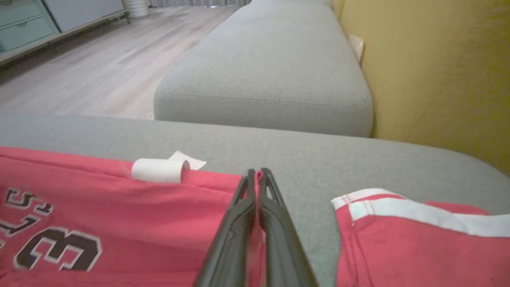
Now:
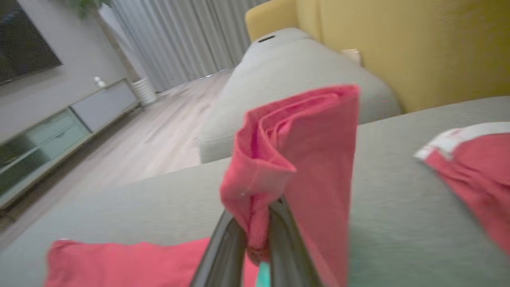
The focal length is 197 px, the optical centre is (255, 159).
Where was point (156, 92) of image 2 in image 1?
[149, 6]
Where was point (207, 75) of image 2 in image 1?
[212, 5]
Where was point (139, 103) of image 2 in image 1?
[126, 13]
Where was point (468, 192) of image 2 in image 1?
[346, 272]
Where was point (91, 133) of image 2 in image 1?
[60, 32]
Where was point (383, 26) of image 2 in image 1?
[394, 27]
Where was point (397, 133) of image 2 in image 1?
[337, 163]
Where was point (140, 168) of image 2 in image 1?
[104, 91]
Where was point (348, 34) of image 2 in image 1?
[364, 19]
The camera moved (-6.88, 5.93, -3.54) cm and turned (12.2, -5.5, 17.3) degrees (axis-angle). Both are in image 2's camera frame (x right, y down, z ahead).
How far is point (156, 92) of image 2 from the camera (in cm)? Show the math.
In image 1: (149, 6)
Lens distortion: small
With the camera's turn undone = (149, 6) rotated by (-12.2, 5.5, -17.3) degrees = (154, 98)
Parallax in y = 98 - 92 = 6 px, too small to triangulate
Estimated depth ≈ 382.0 cm
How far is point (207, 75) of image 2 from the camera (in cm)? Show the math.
In image 1: (212, 5)
Lens distortion: small
With the camera's turn undone = (212, 5) rotated by (-12.2, 5.5, -17.3) degrees = (203, 79)
Parallax in x = 203 - 207 = -4 px, too small to triangulate
Estimated depth ≈ 357.7 cm
